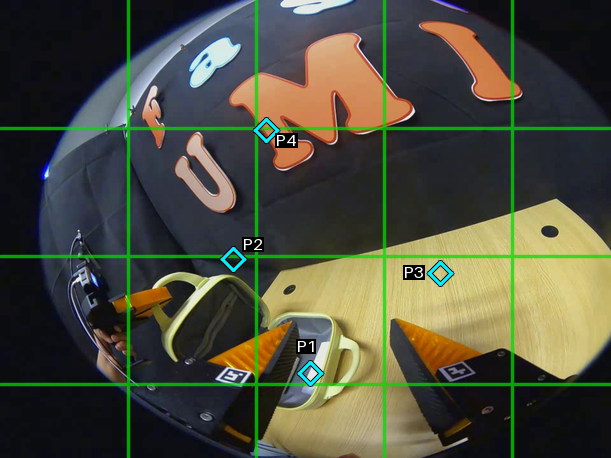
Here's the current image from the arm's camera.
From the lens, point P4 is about 45 centimetres away.
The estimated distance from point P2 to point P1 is 63 centimetres.
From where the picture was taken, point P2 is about 84 centimetres away.
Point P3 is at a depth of 39 centimetres.
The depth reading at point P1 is 32 centimetres.
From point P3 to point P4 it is 57 centimetres.
